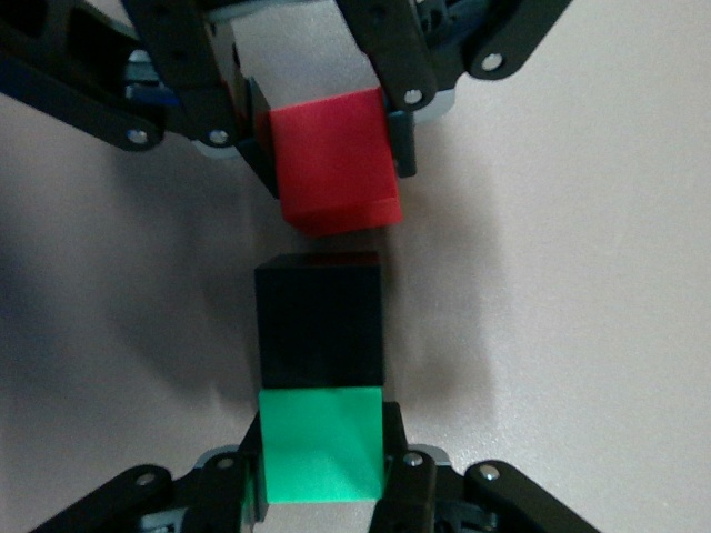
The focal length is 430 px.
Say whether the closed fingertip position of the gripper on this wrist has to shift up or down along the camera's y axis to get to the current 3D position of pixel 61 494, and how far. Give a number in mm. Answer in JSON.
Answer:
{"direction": "down", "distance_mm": 27}

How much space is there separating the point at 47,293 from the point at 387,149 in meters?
0.144

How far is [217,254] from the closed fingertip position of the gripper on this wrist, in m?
0.078

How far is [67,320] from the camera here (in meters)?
0.165

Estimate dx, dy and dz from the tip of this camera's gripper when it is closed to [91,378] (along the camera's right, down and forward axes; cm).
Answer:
(-9.2, -1.7, 0.0)

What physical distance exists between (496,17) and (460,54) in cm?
1.0

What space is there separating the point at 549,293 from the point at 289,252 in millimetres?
97

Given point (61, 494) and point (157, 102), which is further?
point (61, 494)

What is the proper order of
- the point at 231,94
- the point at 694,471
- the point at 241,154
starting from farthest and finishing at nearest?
the point at 694,471 > the point at 241,154 > the point at 231,94

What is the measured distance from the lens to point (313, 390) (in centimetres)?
12.4

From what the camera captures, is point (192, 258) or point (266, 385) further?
point (192, 258)

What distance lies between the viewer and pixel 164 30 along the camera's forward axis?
0.250 feet

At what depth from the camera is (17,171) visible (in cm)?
16.9

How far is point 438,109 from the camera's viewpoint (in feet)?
0.361

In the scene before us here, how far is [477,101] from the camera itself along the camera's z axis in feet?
0.527

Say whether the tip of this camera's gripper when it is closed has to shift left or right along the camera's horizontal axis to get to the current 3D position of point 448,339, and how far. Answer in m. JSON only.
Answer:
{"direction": "right", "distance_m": 0.044}

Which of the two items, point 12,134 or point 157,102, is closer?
point 157,102

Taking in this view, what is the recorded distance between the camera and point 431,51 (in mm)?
93

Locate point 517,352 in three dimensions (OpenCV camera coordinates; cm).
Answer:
(5.8, 3.1, 15.6)

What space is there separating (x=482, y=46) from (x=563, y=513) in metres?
0.102

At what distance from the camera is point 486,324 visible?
0.516 feet

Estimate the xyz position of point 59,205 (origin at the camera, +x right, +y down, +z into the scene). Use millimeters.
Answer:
(-118, -25, 167)

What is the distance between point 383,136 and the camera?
122mm

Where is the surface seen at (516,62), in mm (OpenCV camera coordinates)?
(36, -46, 96)

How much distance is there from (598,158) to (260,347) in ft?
0.450

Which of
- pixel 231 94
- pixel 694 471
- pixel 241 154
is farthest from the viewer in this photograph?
pixel 694 471

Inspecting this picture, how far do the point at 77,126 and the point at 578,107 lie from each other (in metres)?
0.161
